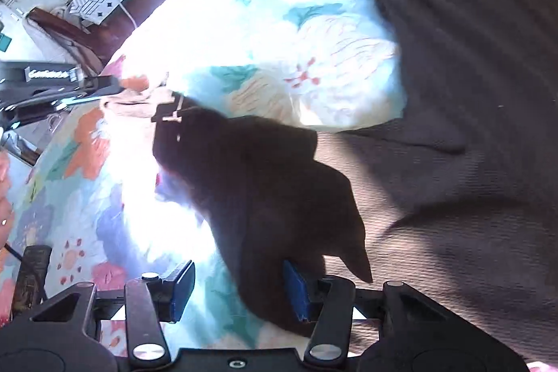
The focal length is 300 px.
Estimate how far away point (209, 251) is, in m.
0.189
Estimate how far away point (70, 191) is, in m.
0.342
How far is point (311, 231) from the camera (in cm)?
15.3
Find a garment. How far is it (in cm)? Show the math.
Position in the image: (268, 200)
Opposite edges: (213, 235), (327, 165)
Size in pixels = √((327 - 213)² + (235 - 165)²) = 134 px
Actual size ≈ 8.3 cm
Depth = focal length · actual size / size in pixels = 300 · 8.3 / 134 = 18.6 cm
